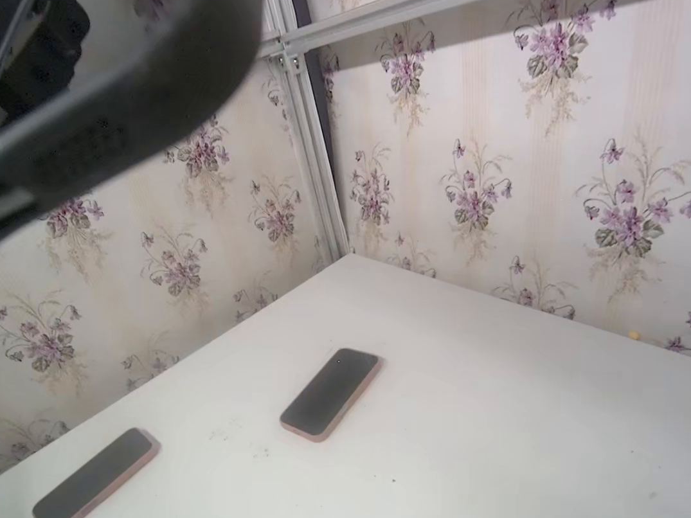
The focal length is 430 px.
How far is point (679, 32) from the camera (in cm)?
41.5
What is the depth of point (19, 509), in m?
0.561
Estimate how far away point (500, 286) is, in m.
0.675
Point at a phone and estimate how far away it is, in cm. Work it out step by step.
Position in the image: (328, 395)
Edge pixels: (297, 433), (366, 353)
Apparent size = √((366 − 297)² + (433 − 353)²) = 106 px
Actual size ≈ 14.4 cm
Distance from the camera = focal length × actual size / apparent size = 430 × 14.4 / 106 = 58.4 cm
